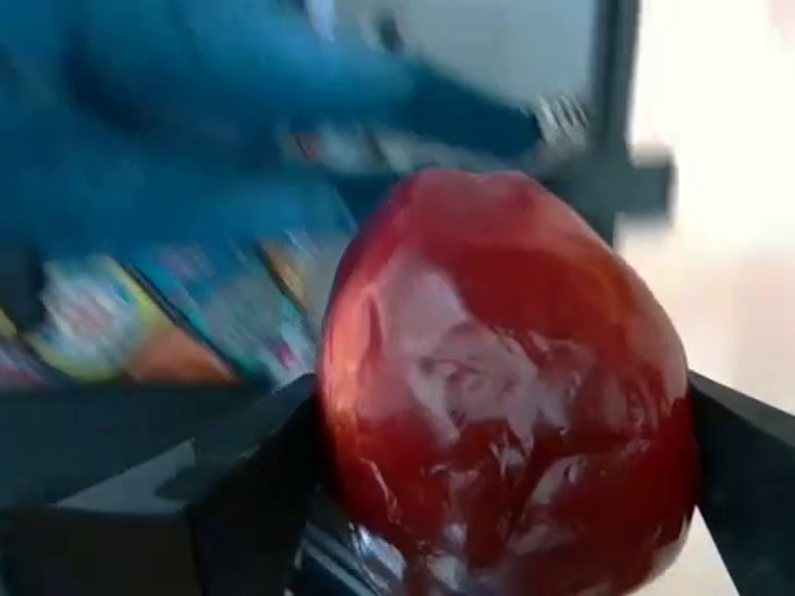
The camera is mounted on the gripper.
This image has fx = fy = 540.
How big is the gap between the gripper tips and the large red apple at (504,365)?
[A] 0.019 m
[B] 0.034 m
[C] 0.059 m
B
